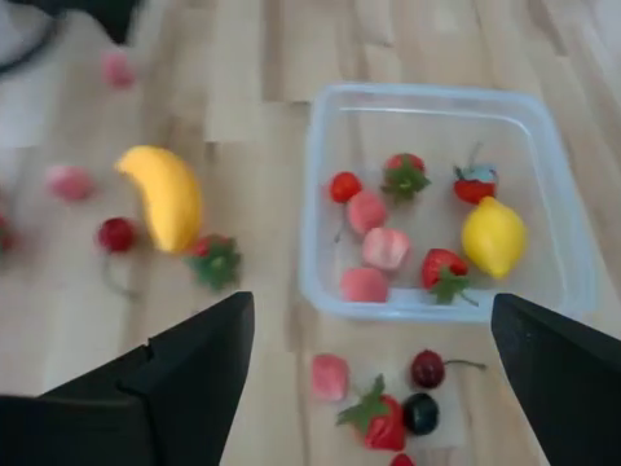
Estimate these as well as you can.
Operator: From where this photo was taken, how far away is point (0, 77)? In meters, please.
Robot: approximately 0.387 m
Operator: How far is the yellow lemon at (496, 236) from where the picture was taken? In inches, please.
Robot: approximately 10.7 in
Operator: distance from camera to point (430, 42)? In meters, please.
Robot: approximately 0.414 m
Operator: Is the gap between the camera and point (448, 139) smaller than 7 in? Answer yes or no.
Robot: no
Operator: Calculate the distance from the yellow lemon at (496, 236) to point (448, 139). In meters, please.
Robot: approximately 0.121 m
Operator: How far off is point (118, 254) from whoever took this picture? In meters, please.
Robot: approximately 0.310 m
